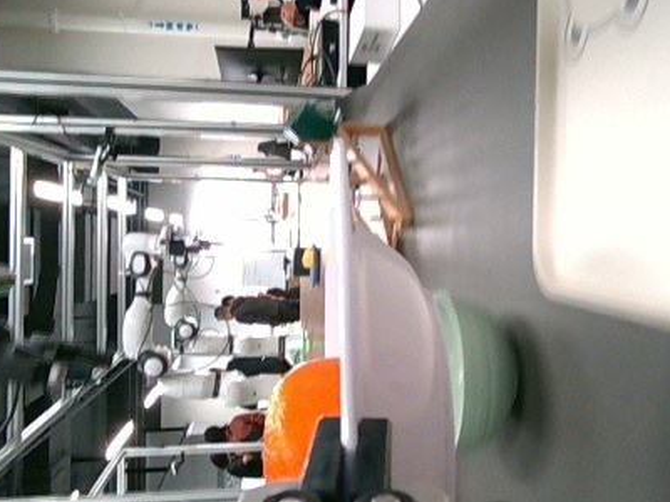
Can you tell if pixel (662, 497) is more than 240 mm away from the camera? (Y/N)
Y.

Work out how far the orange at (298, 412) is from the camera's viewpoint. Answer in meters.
The depth is 0.206 m.

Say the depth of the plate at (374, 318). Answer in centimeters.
The camera is 18.4 cm from the plate at (374, 318).

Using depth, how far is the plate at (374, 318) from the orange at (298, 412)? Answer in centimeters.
Around 4.4 cm.

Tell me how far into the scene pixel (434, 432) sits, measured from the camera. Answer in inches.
Depth: 7.0 in.

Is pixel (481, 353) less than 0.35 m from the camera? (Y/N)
N.

